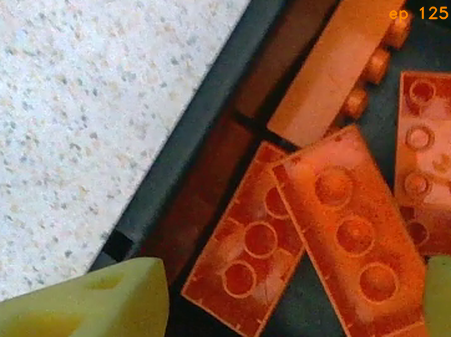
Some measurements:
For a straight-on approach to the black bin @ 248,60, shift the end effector 12 mm to the left and 25 mm up.
